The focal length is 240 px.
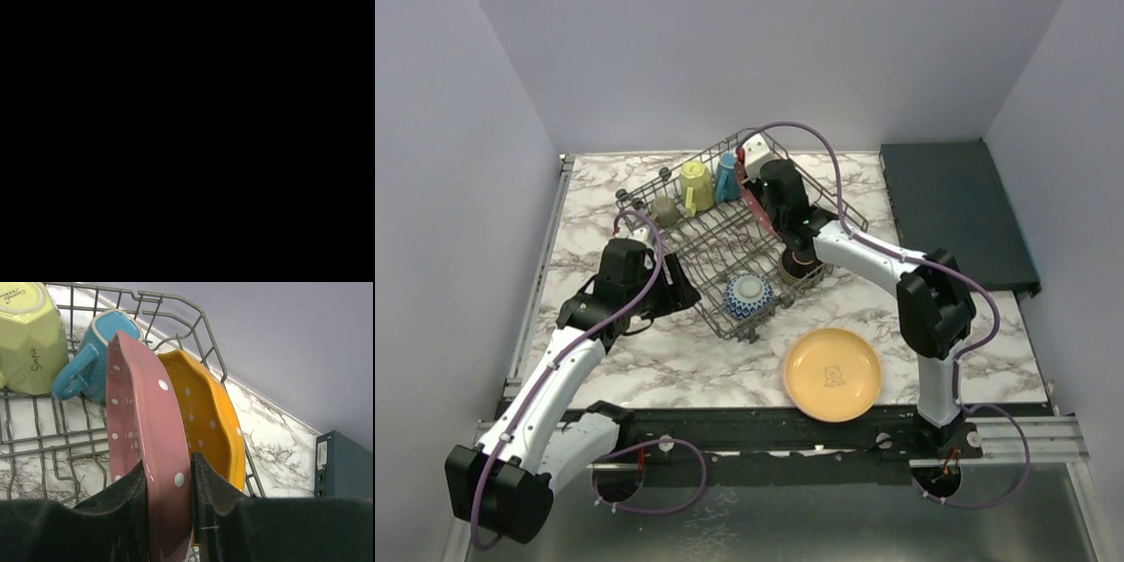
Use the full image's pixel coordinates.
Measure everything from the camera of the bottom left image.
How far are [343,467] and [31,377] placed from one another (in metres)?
0.508

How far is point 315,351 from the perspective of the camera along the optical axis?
378mm

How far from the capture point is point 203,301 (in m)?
0.370

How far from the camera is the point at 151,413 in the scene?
0.112m

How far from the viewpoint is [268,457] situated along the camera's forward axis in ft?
1.420

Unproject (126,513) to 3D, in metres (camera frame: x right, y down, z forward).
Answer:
(-0.017, 0.026, 0.069)

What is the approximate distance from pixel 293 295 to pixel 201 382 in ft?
0.731

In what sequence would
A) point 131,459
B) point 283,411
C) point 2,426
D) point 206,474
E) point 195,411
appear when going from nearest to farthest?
point 206,474 < point 195,411 < point 131,459 < point 2,426 < point 283,411

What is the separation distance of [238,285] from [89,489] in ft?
1.086

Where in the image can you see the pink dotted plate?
(149, 438)

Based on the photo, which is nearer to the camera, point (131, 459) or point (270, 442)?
point (131, 459)

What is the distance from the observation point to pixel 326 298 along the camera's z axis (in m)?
0.312

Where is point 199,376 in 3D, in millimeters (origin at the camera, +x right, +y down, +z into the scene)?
(10, -35, 191)

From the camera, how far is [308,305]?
1.070ft

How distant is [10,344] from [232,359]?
0.331 m

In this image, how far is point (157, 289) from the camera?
0.378 meters

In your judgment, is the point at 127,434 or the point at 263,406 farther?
the point at 263,406

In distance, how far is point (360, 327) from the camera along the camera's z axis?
1.073ft
